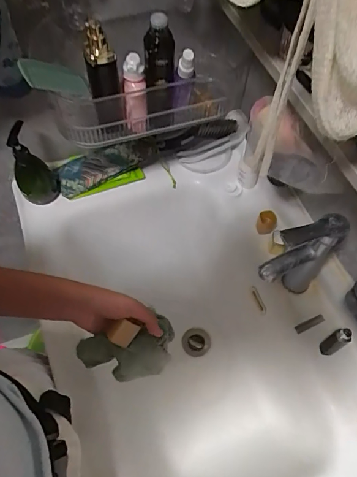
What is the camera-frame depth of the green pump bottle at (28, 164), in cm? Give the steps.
Opposite edges: (10, 130), (54, 200)
True span across the line of sight ≈ 14.6 cm
Span in the image = sqrt((54 - 10)^2 + (200 - 130)^2) = 83 px
Focal length ≈ 370 px
Depth = focal length * true span / span in the image = 370 * 14.6 / 83 = 65.1 cm
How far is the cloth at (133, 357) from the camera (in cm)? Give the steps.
Opposite edges: (79, 360), (172, 328)
True span across the line of sight ≈ 13.3 cm
Span in the image = sqrt((172 - 79)^2 + (360 - 328)^2) = 98 px
Depth = focal length * true span / span in the image = 370 * 13.3 / 98 = 50.2 cm
